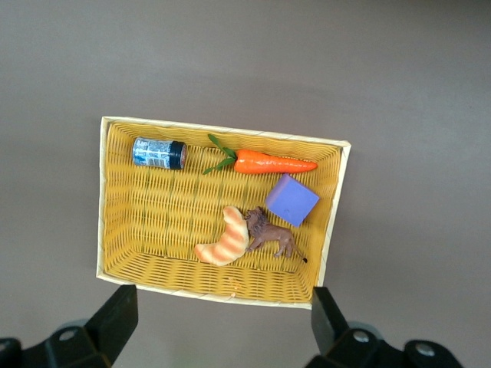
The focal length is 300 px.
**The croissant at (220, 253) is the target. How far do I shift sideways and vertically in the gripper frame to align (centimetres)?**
Shift 3.3 cm to the left and 10.1 cm down.

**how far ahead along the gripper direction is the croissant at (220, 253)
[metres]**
The croissant at (220, 253): 0.350 m.

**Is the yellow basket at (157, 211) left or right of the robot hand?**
I'm going with left.

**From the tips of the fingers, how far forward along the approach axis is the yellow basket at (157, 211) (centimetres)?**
Something like 38.3 cm.

